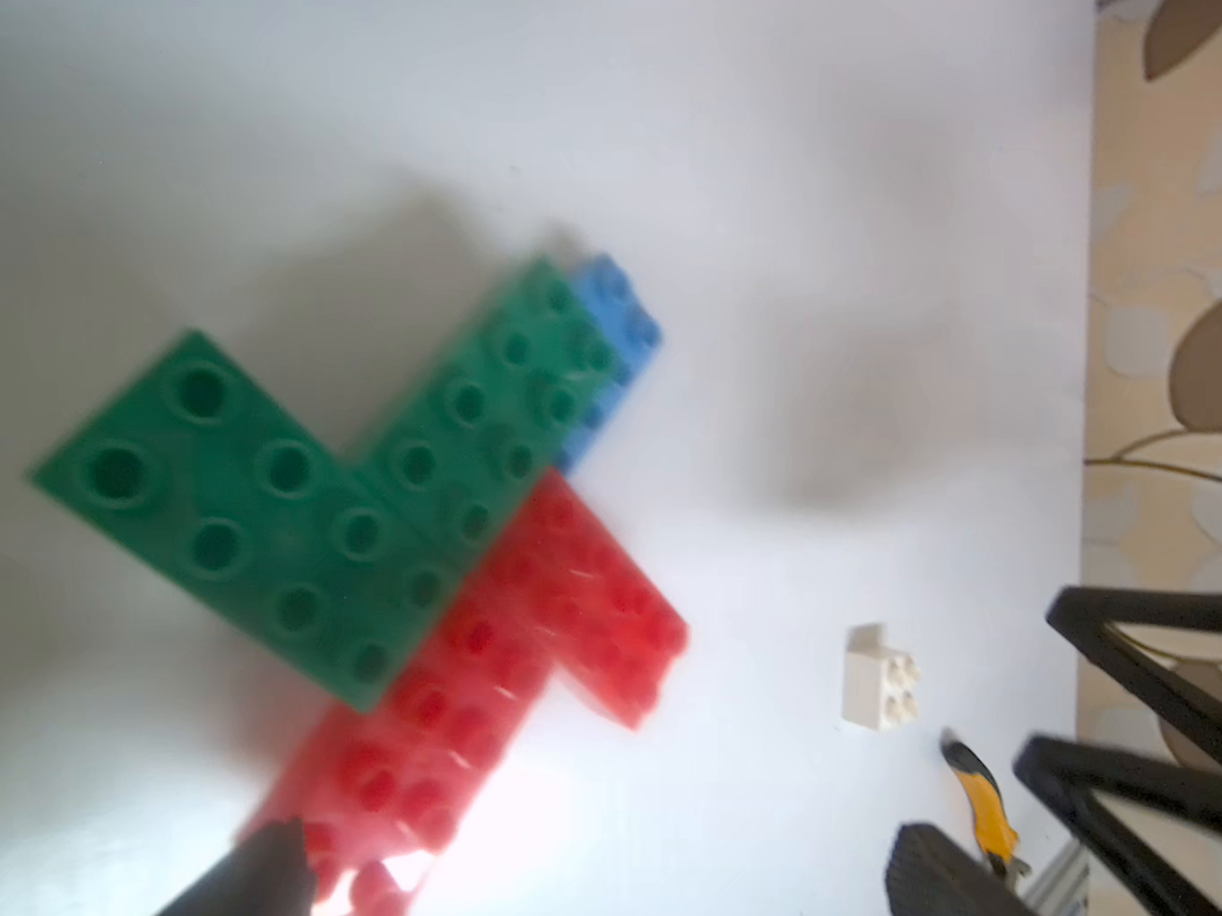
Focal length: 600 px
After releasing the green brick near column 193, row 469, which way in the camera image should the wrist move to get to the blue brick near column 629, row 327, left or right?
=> right
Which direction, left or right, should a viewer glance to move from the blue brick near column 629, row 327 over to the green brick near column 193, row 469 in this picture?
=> left
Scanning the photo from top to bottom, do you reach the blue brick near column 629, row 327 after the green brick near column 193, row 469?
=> no
